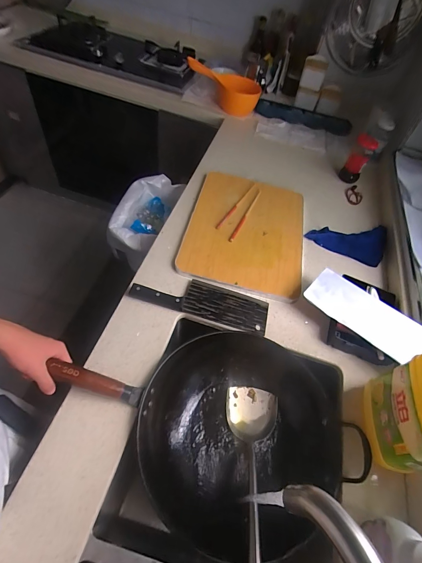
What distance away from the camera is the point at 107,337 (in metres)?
0.580

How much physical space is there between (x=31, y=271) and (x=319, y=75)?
1782 millimetres

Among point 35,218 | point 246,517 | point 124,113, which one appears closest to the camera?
point 246,517

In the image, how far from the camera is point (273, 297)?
2.265 ft

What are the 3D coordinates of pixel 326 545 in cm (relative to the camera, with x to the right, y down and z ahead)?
(23.0, 52.4, 60.6)

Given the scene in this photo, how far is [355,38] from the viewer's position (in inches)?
50.74

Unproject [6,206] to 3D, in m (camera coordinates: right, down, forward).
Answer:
(-1.193, -0.436, 1.779)

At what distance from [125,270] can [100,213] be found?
389 millimetres

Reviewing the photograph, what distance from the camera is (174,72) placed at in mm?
1310

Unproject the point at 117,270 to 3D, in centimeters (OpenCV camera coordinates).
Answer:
(-57.4, -6.8, 186.7)

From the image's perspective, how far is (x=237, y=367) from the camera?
2.119 ft

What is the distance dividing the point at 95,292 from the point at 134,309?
4.333 feet

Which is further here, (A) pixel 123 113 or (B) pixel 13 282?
(B) pixel 13 282

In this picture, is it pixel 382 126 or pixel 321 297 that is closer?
pixel 321 297

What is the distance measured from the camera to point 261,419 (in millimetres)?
624

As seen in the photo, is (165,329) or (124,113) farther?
(124,113)

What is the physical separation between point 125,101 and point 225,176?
2.169 ft

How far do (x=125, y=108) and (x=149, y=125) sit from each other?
114 mm

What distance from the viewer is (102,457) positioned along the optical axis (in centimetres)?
47.3

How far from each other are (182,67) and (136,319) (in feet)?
4.004

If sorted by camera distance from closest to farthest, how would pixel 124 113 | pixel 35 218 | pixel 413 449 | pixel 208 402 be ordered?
1. pixel 413 449
2. pixel 208 402
3. pixel 124 113
4. pixel 35 218

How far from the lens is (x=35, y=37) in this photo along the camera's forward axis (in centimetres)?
141.9

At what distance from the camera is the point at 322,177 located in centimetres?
106.7
